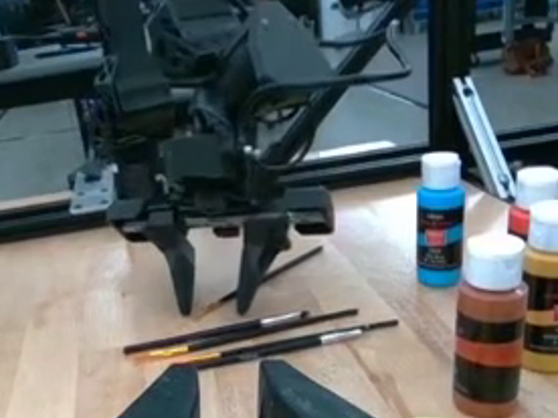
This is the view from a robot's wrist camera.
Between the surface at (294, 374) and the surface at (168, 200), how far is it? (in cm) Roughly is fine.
Around 45 cm, point to point.
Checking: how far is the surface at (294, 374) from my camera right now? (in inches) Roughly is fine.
Around 4 in.
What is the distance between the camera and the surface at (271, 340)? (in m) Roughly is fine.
0.47 m.
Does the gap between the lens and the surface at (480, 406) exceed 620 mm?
No.
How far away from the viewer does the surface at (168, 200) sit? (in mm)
Maybe 539 mm.
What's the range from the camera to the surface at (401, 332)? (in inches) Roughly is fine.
18 in, roughly.
